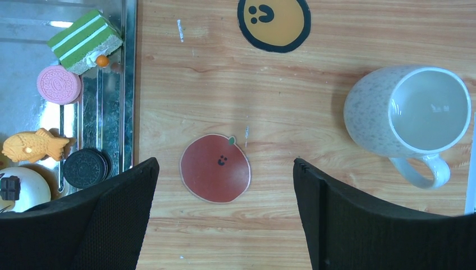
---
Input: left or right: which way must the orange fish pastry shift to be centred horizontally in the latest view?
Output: Right.
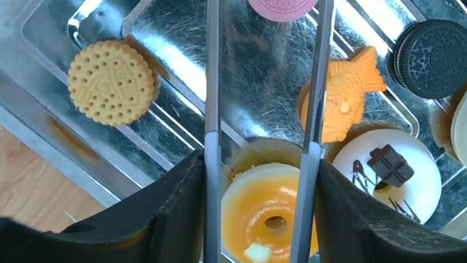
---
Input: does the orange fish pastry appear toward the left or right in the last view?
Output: Right.
